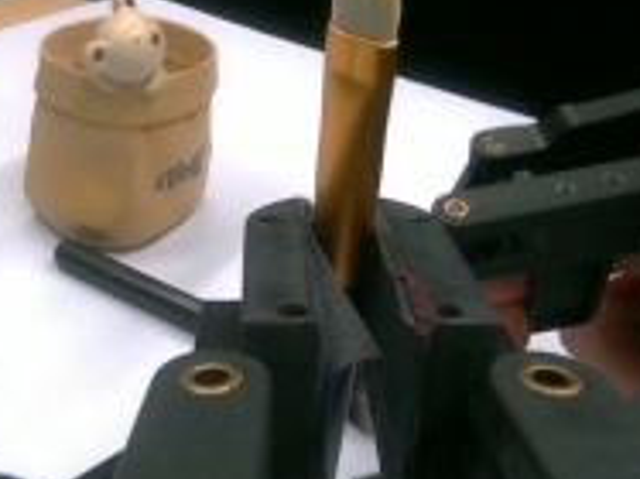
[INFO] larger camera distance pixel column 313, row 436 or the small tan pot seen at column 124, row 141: The small tan pot seen at column 124, row 141
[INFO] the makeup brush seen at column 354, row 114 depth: 10 cm
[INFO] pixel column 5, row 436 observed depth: 23 cm
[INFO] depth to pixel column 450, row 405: 8 cm
